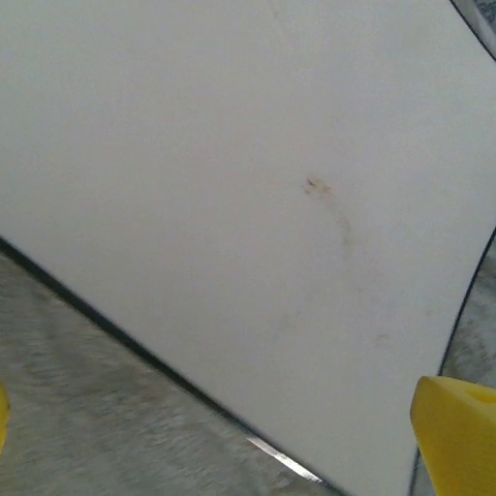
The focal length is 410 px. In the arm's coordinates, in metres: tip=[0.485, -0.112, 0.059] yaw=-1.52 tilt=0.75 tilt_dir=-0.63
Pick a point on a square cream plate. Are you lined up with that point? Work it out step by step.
Square cream plate: at (209, 186)
Where the gripper would land, going straight down: (145, 372)
Gap right in the picture ≈ 0.022 m
Gap up in the picture ≈ 0.062 m
Picture right, in the arm's axes = (cos(yaw), sin(yaw)) = (cos(-1.52), sin(-1.52)) = (0.051, -0.999)
Picture up, in the arm's axes = (-sin(yaw), cos(yaw)) = (0.999, 0.051)
Move = gap right · picture right + gap up · picture up = 0.022 · (0.051, -0.999) + 0.062 · (0.999, 0.051) = (0.063, -0.019) m
Target = tip + move = (0.485, -0.112) + (0.063, -0.019) = (0.548, -0.131) m
Length of the move = √(0.063² + (-0.019)²) = 0.066 m
Lined up (within 0.02 m)? 0.066 ≥ 0.02, so no
